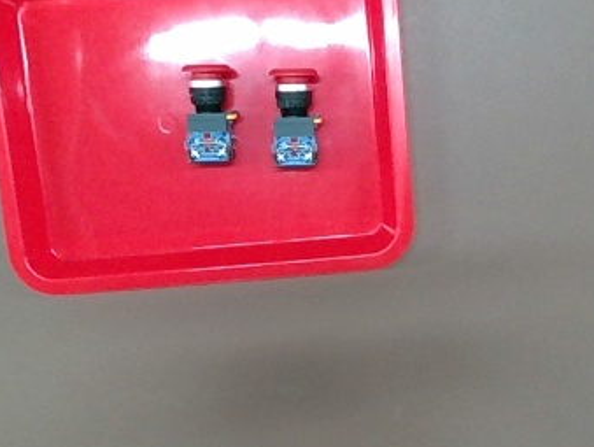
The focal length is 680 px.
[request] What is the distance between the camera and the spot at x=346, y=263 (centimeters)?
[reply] 55.4 centimeters, roughly.
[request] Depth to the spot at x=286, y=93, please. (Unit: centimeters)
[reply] Somewhere near 53.5 centimeters.
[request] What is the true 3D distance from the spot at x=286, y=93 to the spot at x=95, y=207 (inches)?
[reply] 7.6 inches
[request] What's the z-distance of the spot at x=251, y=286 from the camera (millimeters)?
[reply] Maybe 589 millimeters.
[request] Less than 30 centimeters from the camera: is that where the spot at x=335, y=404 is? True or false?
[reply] false
